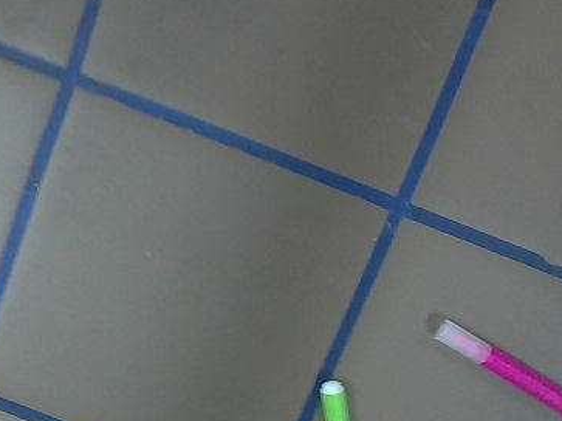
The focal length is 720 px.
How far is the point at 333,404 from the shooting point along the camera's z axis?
0.495 metres

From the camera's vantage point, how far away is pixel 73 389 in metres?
0.509

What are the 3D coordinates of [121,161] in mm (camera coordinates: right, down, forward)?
(-108, -33, 490)

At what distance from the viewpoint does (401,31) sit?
1.547 ft

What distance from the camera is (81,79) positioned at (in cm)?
48.5

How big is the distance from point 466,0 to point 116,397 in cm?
35.8

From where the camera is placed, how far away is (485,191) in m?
0.479

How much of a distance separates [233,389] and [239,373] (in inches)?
0.49

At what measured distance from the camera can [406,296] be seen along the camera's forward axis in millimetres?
490

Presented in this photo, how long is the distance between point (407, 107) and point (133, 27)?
18.6 centimetres

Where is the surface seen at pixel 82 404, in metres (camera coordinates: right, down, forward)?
(-0.143, 0.140, 0.510)

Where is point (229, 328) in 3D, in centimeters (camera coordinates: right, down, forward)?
(-3.6, 8.3, 49.8)

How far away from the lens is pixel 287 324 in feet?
1.627

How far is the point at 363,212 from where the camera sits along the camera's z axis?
0.485 m

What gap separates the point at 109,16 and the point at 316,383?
0.284m

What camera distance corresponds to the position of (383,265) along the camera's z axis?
48.8 centimetres

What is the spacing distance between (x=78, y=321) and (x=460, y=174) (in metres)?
0.282

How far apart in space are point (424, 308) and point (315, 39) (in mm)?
194
